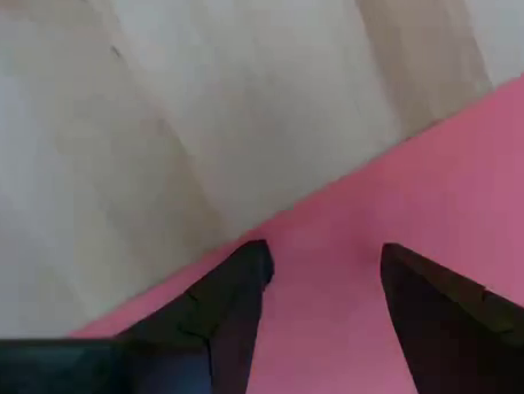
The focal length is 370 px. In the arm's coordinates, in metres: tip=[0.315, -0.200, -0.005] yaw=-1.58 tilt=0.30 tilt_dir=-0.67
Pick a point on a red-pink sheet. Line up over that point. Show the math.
Red-pink sheet: pixel (472, 195)
Going straight down, the gripper lands at: (325, 260)
Offset right in the image ≈ 0.048 m
Offset up in the image ≈ 0.018 m
Image right, in the arm's axes = (cos(yaw), sin(yaw)) = (cos(-1.58), sin(-1.58)) = (-0.009, -1.000)
Image up, in the arm's axes = (-sin(yaw), cos(yaw)) = (1.000, -0.009)
Move = offset right × image right + offset up × image up = 0.048 × (-0.009, -1.000) + 0.018 × (1.000, -0.009) = (0.018, -0.048) m
Target = tip + move = (0.315, -0.200) + (0.018, -0.048) = (0.333, -0.248) m
Length of the move = √(0.018² + (-0.048)²) = 0.051 m
Lined up already (within 0.02 m)? 0.051 ≥ 0.02, so no
